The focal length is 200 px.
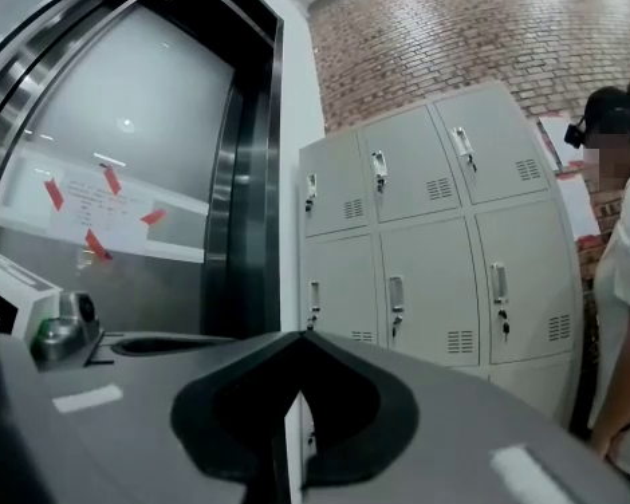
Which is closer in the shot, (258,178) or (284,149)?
(258,178)

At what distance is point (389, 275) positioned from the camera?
60.4 centimetres

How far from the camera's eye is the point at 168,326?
0.55 m

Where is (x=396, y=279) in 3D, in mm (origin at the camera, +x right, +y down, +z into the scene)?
(244, 85, 591)

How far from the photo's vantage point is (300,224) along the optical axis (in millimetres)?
809

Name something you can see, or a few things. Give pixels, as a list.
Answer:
- glass panel (98, 207)

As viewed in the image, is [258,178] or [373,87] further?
[373,87]

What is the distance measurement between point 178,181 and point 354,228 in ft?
2.16

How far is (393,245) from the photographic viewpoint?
60.9cm

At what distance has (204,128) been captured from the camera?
2.347 feet

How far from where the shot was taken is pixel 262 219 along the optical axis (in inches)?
26.73

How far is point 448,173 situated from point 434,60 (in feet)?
3.93

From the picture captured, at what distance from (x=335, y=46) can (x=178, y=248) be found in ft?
7.39

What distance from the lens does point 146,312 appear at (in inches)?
19.61

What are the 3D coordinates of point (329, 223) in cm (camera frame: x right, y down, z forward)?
(5.2, -10.6, 74.1)

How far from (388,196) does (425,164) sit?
0.538 ft

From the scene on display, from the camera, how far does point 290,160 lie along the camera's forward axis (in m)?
0.88

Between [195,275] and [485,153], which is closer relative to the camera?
[485,153]
